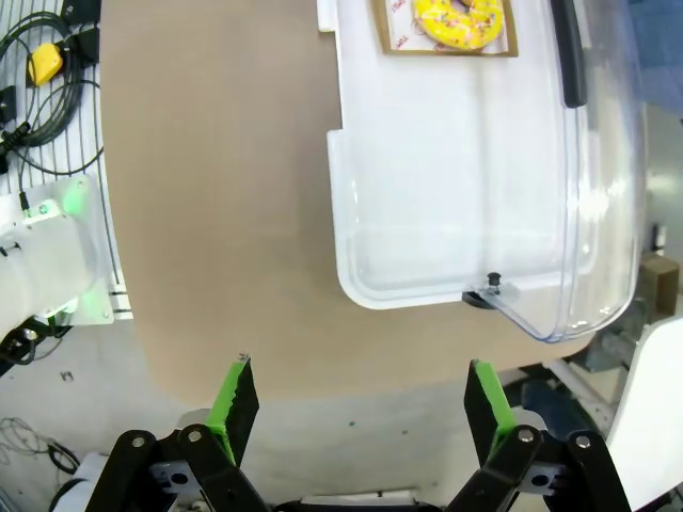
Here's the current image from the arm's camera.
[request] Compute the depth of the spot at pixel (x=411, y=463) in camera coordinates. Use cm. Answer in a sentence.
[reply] Measured from the camera, the spot at pixel (x=411, y=463) is 161.9 centimetres away.
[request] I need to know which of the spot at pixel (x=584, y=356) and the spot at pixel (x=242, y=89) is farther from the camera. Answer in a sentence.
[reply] Of the pair the spot at pixel (x=584, y=356) and the spot at pixel (x=242, y=89), the one farther out is the spot at pixel (x=584, y=356).
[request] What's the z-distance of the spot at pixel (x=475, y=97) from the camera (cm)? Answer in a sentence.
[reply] The camera is separated from the spot at pixel (x=475, y=97) by 35.8 centimetres.
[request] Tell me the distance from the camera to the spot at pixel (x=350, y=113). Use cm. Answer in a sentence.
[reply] The camera is separated from the spot at pixel (x=350, y=113) by 35.5 centimetres.
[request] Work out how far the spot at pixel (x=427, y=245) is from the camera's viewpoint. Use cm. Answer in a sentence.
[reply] The spot at pixel (x=427, y=245) appears at a camera distance of 39.5 centimetres.
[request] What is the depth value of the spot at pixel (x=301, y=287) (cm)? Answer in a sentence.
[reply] Judging by eye, the spot at pixel (x=301, y=287) is 40.8 centimetres from the camera.
